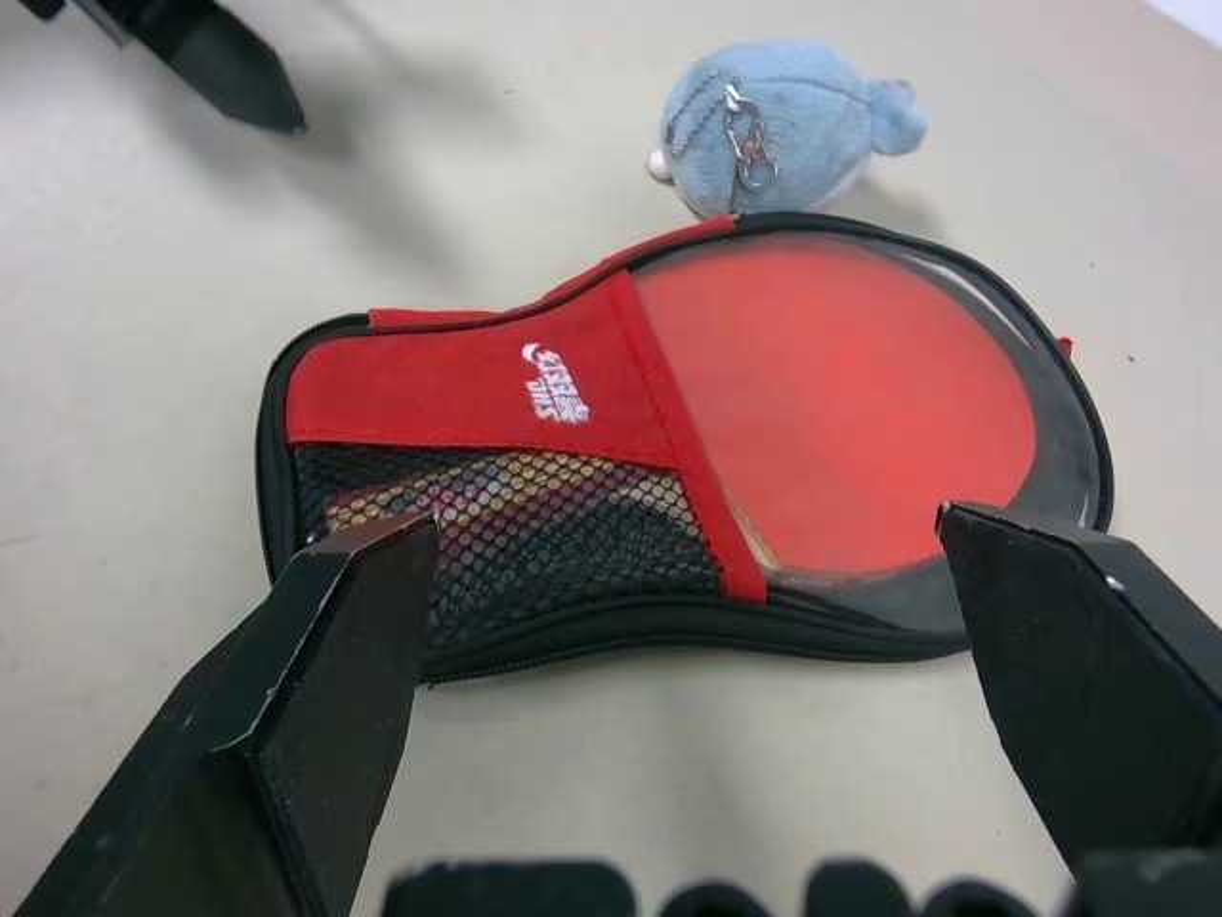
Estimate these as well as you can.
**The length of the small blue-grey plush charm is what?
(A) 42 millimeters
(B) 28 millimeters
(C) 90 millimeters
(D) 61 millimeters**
C

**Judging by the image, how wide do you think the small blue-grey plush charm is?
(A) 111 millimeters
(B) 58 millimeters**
B

